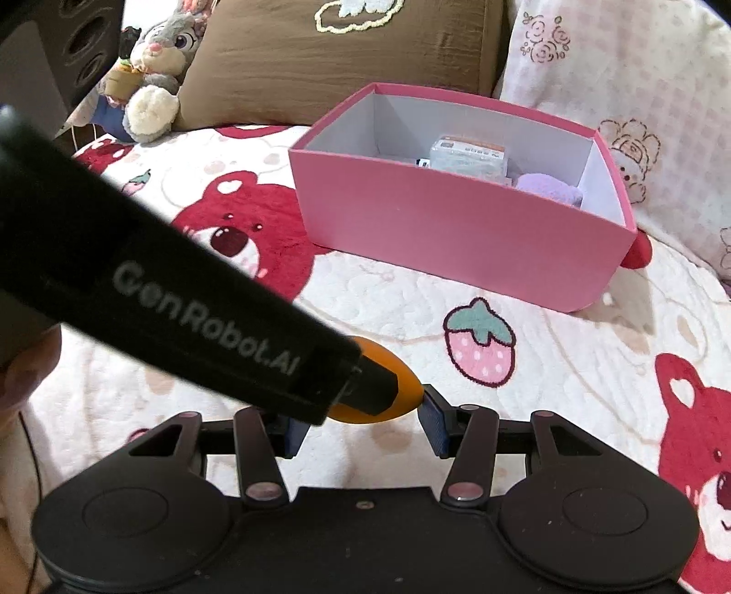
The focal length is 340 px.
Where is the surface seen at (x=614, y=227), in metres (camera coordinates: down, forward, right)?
(-0.062, 0.184, 0.175)

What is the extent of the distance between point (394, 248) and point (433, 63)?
282mm

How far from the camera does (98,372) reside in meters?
0.236

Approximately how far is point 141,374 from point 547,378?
329 mm

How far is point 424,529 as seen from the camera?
0.049 m

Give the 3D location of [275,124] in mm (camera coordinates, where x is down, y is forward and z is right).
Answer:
(-340, 517, -155)

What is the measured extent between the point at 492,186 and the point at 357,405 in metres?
0.176

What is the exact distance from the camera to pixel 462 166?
0.343 metres

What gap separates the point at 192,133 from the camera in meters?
0.544

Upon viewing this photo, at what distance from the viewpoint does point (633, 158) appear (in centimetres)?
29.3

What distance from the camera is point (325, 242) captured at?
324mm

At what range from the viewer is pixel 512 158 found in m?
0.359

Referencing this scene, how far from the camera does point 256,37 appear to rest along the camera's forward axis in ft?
1.387

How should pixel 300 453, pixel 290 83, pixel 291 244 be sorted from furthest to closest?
pixel 290 83 > pixel 291 244 > pixel 300 453

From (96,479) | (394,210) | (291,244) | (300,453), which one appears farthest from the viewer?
(291,244)

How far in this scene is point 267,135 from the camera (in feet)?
1.621

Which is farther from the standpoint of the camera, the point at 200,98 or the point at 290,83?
the point at 200,98

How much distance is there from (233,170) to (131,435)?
38.0 centimetres

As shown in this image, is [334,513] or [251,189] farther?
[251,189]

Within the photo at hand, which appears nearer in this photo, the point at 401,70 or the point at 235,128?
the point at 401,70

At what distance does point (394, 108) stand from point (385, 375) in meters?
0.378

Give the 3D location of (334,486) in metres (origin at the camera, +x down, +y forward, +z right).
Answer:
(0.106, 0.194, -0.019)

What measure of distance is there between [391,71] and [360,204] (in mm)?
268
